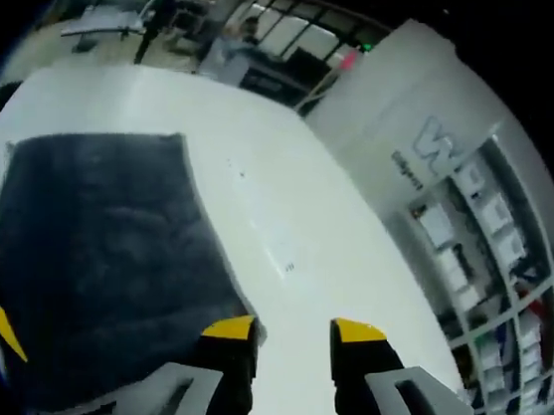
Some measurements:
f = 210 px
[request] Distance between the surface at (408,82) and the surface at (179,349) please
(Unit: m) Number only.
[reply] 2.81
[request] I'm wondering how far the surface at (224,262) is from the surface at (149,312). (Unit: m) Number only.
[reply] 0.11
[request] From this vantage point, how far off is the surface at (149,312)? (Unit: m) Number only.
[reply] 0.16
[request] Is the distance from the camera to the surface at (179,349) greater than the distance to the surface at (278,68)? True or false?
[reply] False
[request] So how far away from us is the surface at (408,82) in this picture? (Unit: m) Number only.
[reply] 1.79
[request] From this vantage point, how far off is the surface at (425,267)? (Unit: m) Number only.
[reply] 1.96
